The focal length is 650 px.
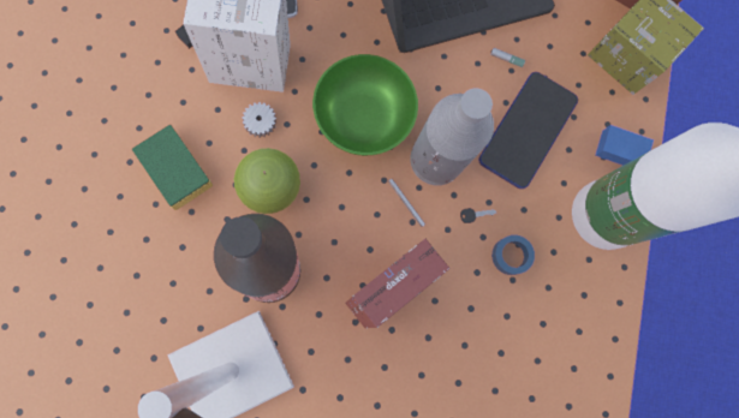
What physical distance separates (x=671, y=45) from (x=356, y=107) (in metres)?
0.381

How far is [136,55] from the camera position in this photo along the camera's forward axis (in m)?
0.813

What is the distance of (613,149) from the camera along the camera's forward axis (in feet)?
2.670

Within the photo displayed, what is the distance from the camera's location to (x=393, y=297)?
0.619 metres

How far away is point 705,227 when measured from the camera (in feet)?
5.831

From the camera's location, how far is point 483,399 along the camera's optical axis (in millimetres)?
770

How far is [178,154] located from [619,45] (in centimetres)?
54.7

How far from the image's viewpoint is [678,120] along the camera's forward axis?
182.8cm

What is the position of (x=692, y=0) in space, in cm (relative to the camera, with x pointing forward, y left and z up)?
(189.9, -92.3, 59.6)

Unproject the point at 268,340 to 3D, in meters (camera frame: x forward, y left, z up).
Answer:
(0.748, 0.117, -0.152)

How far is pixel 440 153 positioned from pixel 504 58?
0.227 meters

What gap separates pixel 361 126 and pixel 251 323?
0.906 ft

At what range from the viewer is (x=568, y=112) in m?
0.836

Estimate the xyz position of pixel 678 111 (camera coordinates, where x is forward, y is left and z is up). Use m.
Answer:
(1.833, -0.852, 0.271)

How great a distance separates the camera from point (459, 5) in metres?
0.847

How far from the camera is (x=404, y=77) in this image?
0.796m
